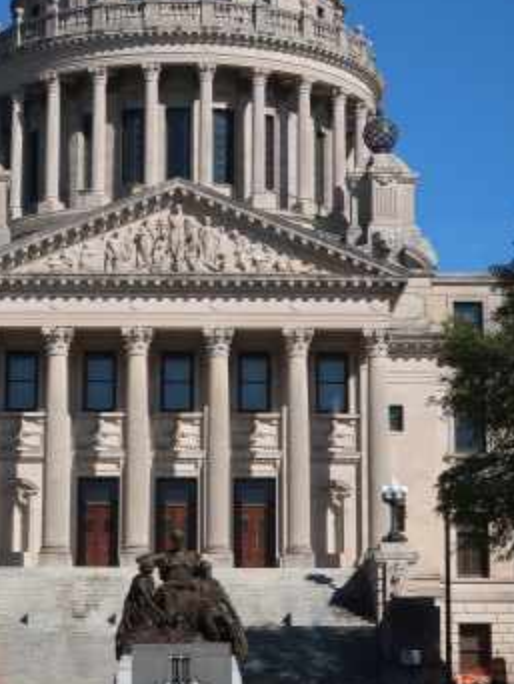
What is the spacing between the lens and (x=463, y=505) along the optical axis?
47594 mm

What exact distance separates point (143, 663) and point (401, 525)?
115 ft

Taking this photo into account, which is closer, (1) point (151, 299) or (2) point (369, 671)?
(2) point (369, 671)

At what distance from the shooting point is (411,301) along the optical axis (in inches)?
3135

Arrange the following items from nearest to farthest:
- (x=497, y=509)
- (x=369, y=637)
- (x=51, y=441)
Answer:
(x=497, y=509) < (x=369, y=637) < (x=51, y=441)

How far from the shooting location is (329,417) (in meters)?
69.8

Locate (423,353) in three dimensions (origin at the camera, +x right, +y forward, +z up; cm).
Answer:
(689, 7700, -45)

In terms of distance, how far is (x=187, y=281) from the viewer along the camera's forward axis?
6742 cm

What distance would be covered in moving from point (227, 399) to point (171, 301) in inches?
163

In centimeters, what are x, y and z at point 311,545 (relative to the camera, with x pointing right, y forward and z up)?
(197, 6779, -741)

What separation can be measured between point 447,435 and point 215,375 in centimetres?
1575

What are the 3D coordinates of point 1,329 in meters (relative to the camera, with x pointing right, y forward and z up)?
(-9.40, 67.51, 0.47)

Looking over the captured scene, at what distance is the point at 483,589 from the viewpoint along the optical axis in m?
77.1

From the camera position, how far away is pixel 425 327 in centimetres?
7804

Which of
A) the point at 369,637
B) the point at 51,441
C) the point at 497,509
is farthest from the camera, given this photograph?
the point at 51,441

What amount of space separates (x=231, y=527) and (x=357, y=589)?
795 centimetres

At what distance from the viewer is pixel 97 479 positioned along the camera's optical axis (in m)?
69.5

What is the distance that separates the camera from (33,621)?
193 feet

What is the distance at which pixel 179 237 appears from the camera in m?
68.9

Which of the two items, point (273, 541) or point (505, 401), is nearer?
point (505, 401)

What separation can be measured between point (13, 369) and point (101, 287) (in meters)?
5.21

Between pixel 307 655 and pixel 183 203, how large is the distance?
69.4ft
